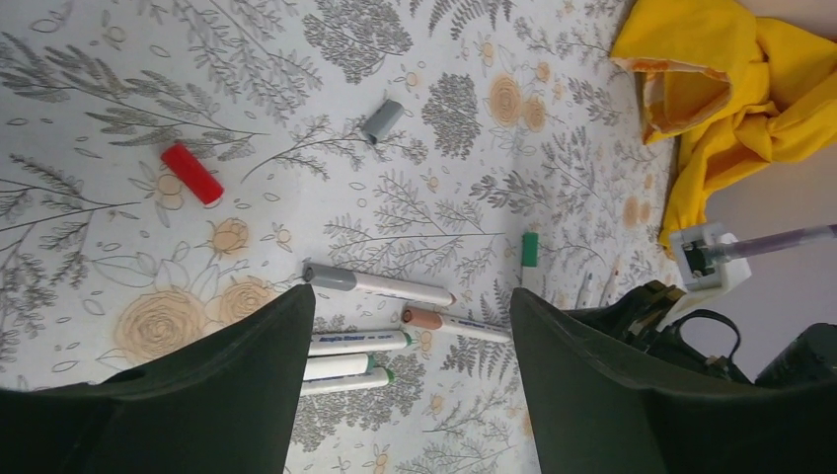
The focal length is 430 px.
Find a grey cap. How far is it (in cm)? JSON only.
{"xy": [327, 276], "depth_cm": 25.6}
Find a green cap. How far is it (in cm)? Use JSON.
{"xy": [530, 237], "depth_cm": 39.0}
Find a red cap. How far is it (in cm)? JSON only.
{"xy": [187, 168], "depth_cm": 20.3}
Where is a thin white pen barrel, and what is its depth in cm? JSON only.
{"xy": [385, 286], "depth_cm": 28.5}
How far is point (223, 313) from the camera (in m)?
0.229
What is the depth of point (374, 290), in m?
0.279
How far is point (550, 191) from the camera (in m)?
0.403
